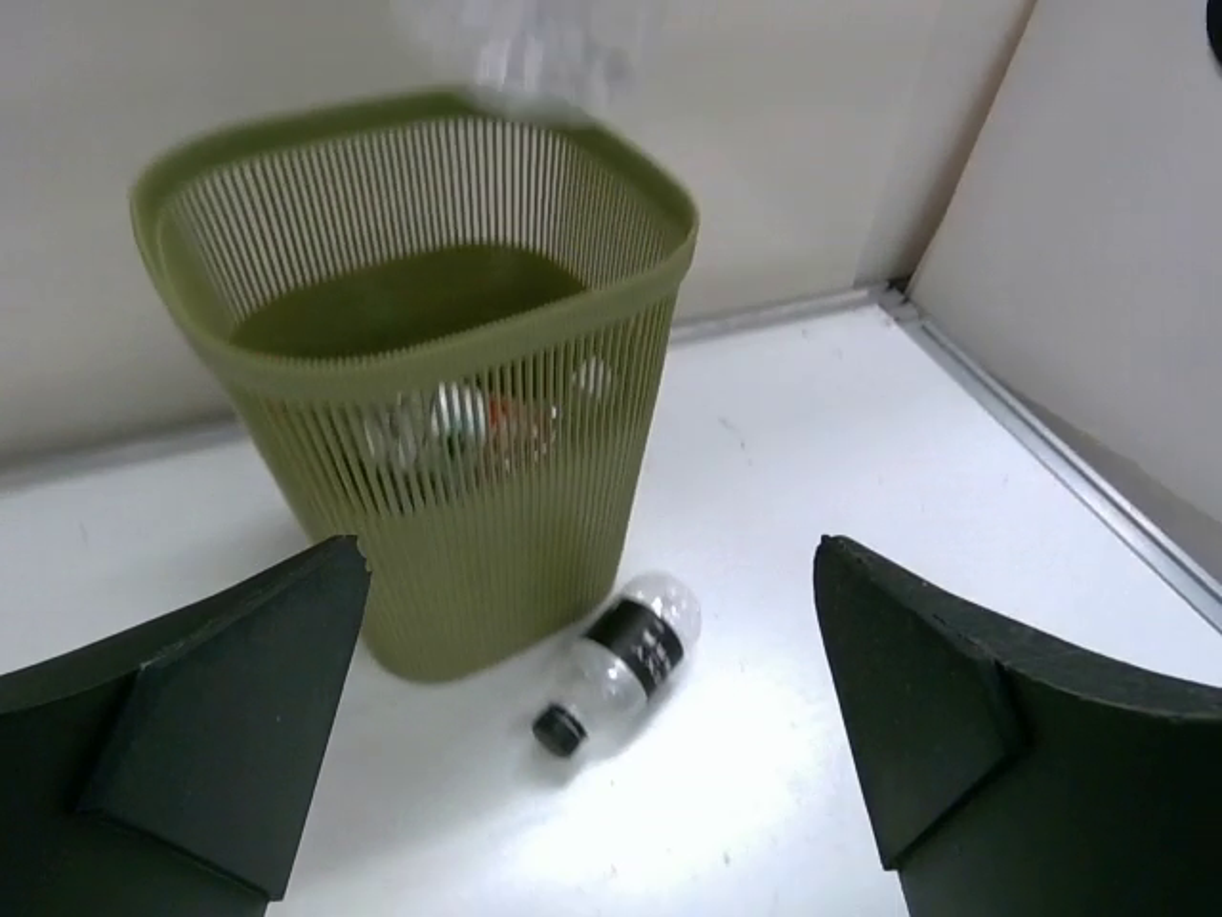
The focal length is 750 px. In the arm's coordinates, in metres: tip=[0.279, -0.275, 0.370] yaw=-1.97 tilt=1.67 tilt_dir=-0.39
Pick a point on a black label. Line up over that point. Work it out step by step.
Black label: pixel (627, 652)
Going straight down, the gripper lands: below the image
Gap right in the image ≈ 0.034 m
Gap up in the image ≈ 0.156 m
Image right, in the arm's axes = (cos(yaw), sin(yaw)) = (cos(-1.97), sin(-1.97)) = (-0.389, -0.921)
Image up, in the arm's axes = (-sin(yaw), cos(yaw)) = (0.921, -0.389)
Move = gap right × image right + gap up × image up = 0.034 × (-0.389, -0.921) + 0.156 × (0.921, -0.389) = (0.130, -0.092) m
Target = tip + move = (0.279, -0.275) + (0.130, -0.092) = (0.409, -0.367) m
Distance to move = √(0.130² + (-0.092)²) = 0.159 m
Lined up before moving (within 0.02 m)? 0.159 ≥ 0.02, so no
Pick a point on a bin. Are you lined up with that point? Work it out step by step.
Bin: pixel (459, 425)
Going straight down, the gripper lands: below the image
Gap right in the image ≈ -0.056 m
Gap up in the image ≈ 0.156 m
Image right, in the arm's axes = (cos(yaw), sin(yaw)) = (cos(-1.97), sin(-1.97)) = (-0.389, -0.921)
Image up, in the arm's axes = (-sin(yaw), cos(yaw)) = (0.921, -0.389)
Move = gap right × image right + gap up × image up = -0.056 × (-0.389, -0.921) + 0.156 × (0.921, -0.389) = (0.165, -0.009) m
Target = tip + move = (0.279, -0.275) + (0.165, -0.009) = (0.444, -0.284) m
Distance to move = √(0.165² + (-0.009)²) = 0.165 m
Lined up (within 0.02 m)? 0.165 ≥ 0.02, so no
